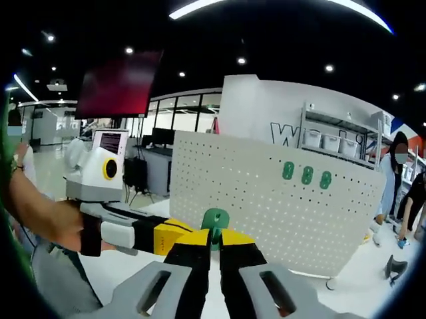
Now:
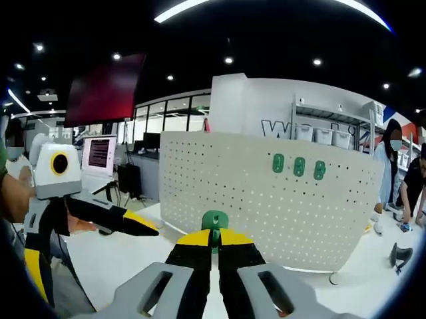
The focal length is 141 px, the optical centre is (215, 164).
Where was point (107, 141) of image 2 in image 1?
[118, 135]
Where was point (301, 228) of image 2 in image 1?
[303, 233]
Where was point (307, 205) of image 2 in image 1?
[311, 212]
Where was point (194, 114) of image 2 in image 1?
[204, 112]
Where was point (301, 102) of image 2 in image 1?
[311, 107]
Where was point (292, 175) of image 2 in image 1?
[300, 182]
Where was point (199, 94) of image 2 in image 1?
[210, 92]
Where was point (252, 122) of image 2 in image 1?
[261, 124]
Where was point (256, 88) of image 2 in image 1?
[267, 91]
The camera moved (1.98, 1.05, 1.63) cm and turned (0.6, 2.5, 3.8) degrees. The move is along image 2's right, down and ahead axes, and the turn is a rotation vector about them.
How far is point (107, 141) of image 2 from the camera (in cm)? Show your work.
Same point in image 1: (118, 135)
Lens distortion: too large to triangulate
Depth by eye ≈ 59.9 cm
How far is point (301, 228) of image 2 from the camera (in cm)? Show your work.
Same point in image 1: (303, 233)
Lens distortion: too large to triangulate
Depth by eye ≈ 28.4 cm
